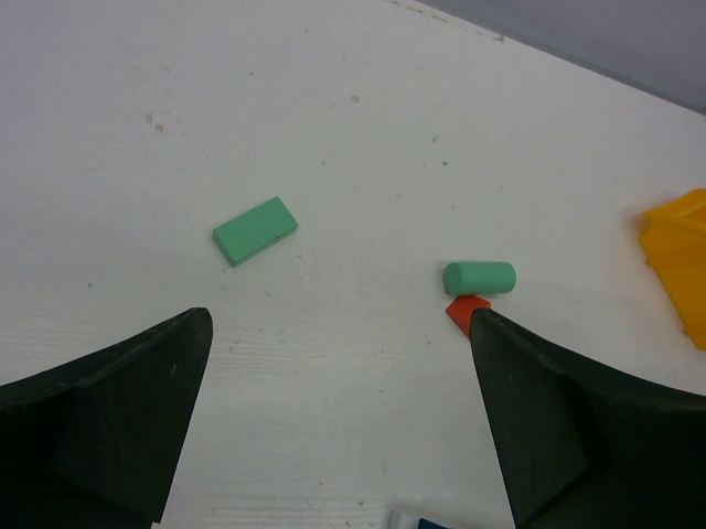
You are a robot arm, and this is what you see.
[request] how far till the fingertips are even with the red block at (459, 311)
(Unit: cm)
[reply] 14.1 cm or so.
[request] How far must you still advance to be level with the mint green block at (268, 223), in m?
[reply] The mint green block at (268, 223) is 0.164 m ahead.
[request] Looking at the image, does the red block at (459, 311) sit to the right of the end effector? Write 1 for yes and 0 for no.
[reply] 1
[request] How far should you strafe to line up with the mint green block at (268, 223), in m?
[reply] 0.060 m to the left, more or less.
